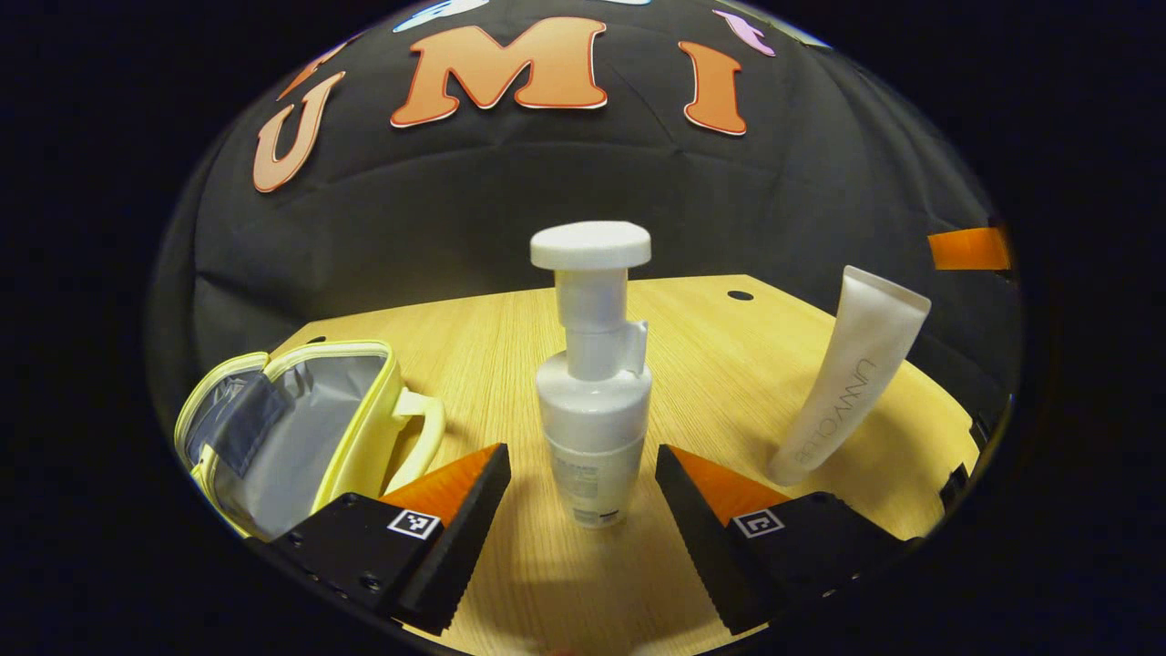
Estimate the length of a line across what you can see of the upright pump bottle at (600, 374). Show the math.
Real size ~ 4.4 cm
Edges: (536, 375), (651, 374)
Size in pixels = sqrt((651 - 536)**2 + (375 - 374)**2) = 115 px
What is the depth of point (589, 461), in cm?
10.8
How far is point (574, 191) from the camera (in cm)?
46.6
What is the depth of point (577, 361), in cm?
10.0
